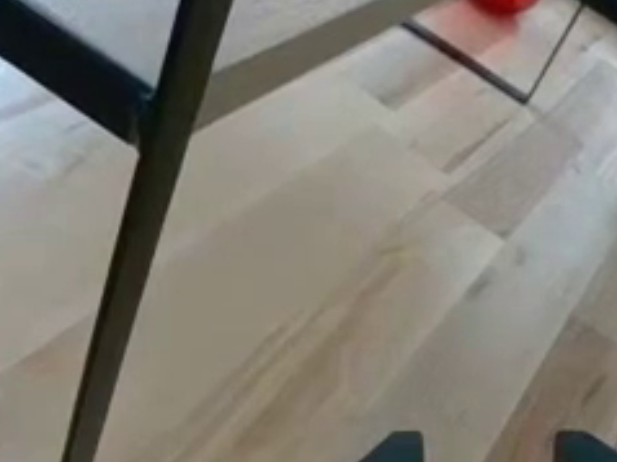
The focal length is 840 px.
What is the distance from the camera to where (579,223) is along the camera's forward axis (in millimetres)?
430

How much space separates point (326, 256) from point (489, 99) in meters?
0.209

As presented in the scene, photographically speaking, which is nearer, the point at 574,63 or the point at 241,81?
the point at 241,81

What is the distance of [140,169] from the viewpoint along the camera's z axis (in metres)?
0.131

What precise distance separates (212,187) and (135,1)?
0.213m

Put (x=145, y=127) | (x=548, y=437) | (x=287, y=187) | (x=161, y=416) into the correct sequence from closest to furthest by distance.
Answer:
(x=145, y=127)
(x=161, y=416)
(x=548, y=437)
(x=287, y=187)

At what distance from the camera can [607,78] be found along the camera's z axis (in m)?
0.596

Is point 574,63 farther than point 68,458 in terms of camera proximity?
Yes

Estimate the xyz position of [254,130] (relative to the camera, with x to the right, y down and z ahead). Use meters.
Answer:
(-0.023, -0.045, 0.393)

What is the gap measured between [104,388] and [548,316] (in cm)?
24.4

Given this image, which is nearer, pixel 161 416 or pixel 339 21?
pixel 339 21

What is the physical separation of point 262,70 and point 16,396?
0.147m

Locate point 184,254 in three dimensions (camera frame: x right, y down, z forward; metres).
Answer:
(-0.044, 0.009, 0.318)

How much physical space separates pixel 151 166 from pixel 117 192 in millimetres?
207

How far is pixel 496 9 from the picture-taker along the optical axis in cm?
61.4

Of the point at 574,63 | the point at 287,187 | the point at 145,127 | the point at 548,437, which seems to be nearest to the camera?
the point at 145,127

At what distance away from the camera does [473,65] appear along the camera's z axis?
0.527m

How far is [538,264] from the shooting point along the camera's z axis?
15.38 inches

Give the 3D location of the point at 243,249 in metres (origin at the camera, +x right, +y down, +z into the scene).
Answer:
(-0.024, 0.008, 0.331)

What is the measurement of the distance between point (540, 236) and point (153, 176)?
310 mm

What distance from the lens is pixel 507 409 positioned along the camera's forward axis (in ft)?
1.016

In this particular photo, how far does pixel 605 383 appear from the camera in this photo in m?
0.339

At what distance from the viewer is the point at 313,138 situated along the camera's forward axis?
1.331ft
